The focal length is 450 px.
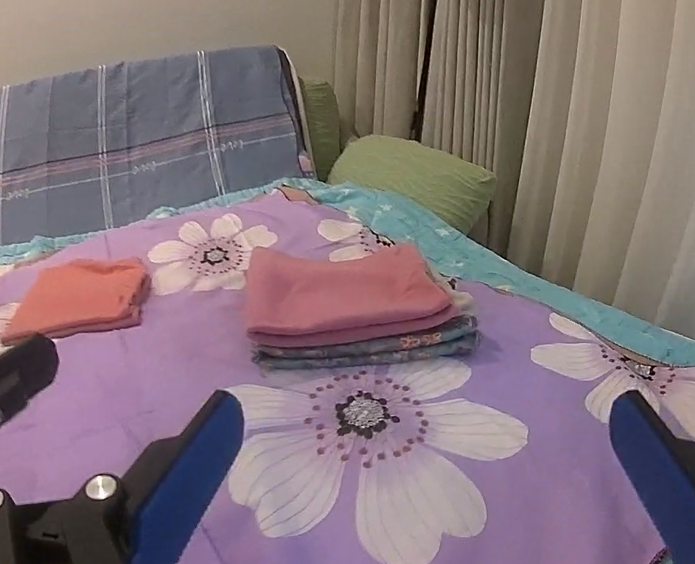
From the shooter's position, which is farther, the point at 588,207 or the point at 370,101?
the point at 370,101

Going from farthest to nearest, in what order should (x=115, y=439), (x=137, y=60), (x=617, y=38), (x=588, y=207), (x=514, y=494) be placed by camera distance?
1. (x=137, y=60)
2. (x=588, y=207)
3. (x=617, y=38)
4. (x=115, y=439)
5. (x=514, y=494)

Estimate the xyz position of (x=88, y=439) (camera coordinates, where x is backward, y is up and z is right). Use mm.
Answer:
(-318, -130, -221)

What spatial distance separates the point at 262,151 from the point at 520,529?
1145 mm

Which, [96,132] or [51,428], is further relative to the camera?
[96,132]

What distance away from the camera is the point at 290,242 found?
784 mm

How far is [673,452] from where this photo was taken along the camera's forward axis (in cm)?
7.1

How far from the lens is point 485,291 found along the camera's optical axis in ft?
1.852

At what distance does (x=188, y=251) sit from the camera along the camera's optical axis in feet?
2.473

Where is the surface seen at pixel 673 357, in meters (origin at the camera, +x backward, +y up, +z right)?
(-0.416, -0.092, 0.368)

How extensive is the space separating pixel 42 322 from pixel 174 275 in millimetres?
255

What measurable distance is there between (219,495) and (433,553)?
14.2 centimetres

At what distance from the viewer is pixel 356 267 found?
0.512m

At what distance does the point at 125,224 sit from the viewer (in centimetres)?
103.4

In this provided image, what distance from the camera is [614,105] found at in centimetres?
76.0

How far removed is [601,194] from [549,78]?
29.0cm

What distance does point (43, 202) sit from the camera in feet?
3.079

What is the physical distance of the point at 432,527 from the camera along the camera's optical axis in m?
0.251

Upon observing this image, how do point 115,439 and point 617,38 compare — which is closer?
point 115,439

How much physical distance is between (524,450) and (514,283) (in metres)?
0.395

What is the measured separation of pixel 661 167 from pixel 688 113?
0.121 m

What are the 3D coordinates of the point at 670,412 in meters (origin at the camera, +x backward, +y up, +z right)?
(-0.314, -0.121, 0.279)

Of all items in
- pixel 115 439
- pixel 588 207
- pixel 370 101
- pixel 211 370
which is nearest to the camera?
pixel 115 439
